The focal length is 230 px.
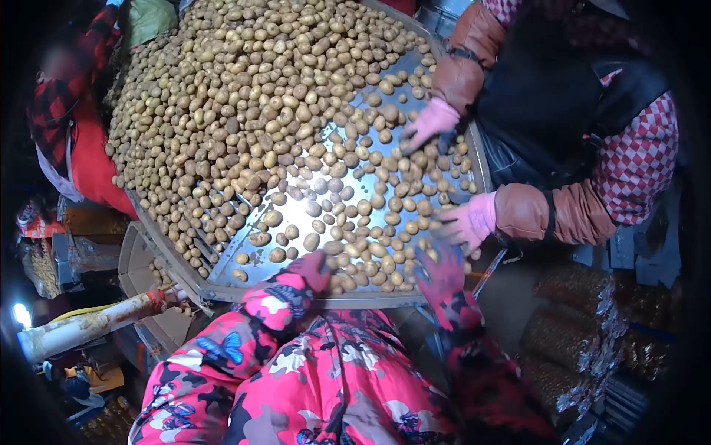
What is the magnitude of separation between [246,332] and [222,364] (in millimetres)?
64

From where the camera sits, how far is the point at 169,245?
43.9 cm

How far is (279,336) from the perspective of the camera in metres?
0.321

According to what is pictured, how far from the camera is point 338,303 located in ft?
1.502

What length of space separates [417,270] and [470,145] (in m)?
0.328

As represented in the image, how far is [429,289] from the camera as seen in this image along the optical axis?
0.430 meters

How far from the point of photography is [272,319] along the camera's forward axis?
0.986 ft

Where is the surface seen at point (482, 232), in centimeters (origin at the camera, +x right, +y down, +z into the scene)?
(25.8, 1.9, 41.5)

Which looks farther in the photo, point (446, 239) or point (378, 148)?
point (378, 148)

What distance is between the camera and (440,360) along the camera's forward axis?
0.354m

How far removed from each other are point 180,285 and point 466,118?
2.685 ft

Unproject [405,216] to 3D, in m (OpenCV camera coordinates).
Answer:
(0.115, -0.013, 0.513)

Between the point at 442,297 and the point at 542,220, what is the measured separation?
24.2 cm

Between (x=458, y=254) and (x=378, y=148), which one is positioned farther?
(x=378, y=148)

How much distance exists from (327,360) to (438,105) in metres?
0.488

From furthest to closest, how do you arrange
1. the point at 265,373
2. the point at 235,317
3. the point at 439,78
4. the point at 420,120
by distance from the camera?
the point at 420,120 > the point at 439,78 > the point at 235,317 > the point at 265,373

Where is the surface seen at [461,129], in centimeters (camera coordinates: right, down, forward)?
(27.1, -23.8, 50.3)

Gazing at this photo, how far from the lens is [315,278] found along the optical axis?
39.2 centimetres

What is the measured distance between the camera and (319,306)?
0.462 metres

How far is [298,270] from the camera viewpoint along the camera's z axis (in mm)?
394

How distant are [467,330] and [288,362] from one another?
0.305m

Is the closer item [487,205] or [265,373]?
[265,373]

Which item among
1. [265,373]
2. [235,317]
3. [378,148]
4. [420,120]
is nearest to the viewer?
[265,373]
